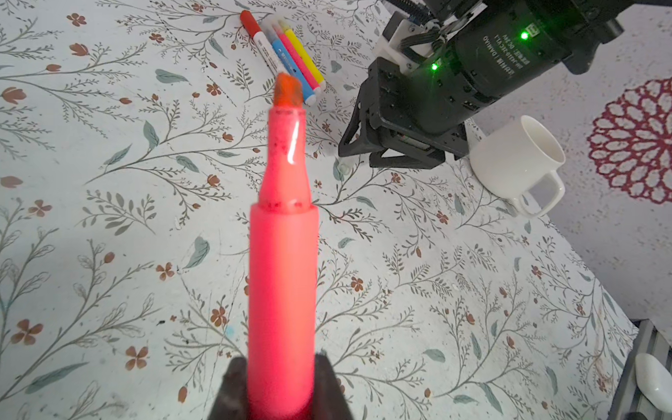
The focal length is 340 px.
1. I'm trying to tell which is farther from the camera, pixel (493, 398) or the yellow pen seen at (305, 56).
The yellow pen seen at (305, 56)
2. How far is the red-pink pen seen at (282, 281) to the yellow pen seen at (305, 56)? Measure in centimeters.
43.0 centimetres
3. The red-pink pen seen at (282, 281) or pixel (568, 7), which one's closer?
The red-pink pen seen at (282, 281)
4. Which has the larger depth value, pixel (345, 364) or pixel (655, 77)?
Pixel (655, 77)
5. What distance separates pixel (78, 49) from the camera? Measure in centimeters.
26.7 centimetres
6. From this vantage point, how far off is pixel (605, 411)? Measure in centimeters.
45.0 centimetres
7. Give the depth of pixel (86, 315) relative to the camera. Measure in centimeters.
19.5 centimetres
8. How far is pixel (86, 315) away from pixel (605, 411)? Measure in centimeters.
53.7 centimetres
